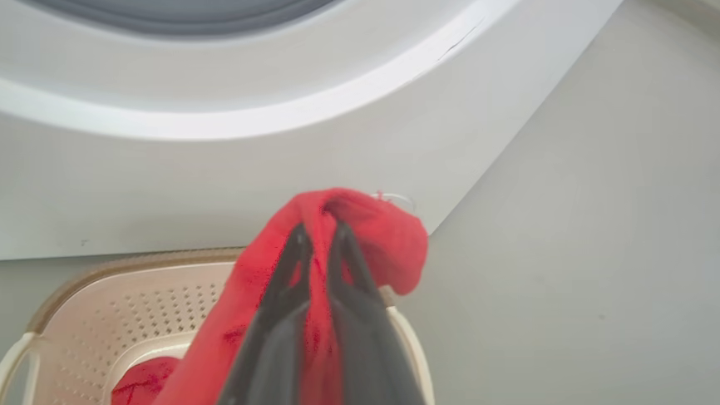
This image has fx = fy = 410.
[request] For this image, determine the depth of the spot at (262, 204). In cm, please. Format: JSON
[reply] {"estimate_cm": 41.9}
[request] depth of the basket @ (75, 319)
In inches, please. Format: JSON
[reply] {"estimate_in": 12.9}
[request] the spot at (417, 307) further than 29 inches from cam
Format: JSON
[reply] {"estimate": false}
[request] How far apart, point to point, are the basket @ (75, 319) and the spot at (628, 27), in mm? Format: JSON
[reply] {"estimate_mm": 1382}
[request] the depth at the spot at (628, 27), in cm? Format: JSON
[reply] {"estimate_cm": 113.7}
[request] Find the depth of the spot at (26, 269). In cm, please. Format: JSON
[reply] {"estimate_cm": 43.7}
